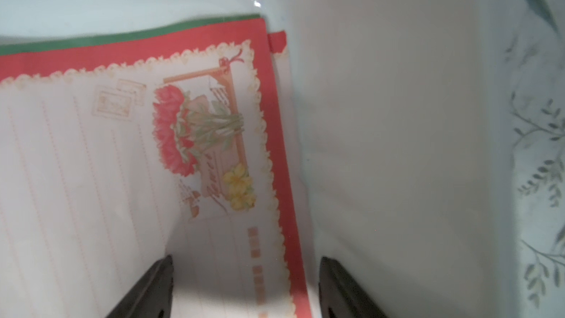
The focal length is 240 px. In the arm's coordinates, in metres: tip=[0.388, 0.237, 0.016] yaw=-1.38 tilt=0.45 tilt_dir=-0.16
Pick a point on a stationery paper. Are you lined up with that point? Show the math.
Stationery paper: pixel (98, 159)
Where the gripper would land: (249, 268)
Gap right in the picture ≈ -0.055 m
Gap up in the picture ≈ 0.043 m
Picture right, in the arm's axes = (cos(yaw), sin(yaw)) = (cos(-1.38), sin(-1.38)) = (0.190, -0.982)
Picture up, in the arm's axes = (-sin(yaw), cos(yaw)) = (0.982, 0.190)
Move = gap right × picture right + gap up × picture up = -0.055 × (0.190, -0.982) + 0.043 × (0.982, 0.190) = (0.032, 0.062) m
New position = tip + move = (0.388, 0.237) + (0.032, 0.062) = (0.420, 0.299) m
Length of the move = √(0.032² + 0.062²) = 0.070 m
Lined up (within 0.02 m)? 0.070 ≥ 0.02, so no
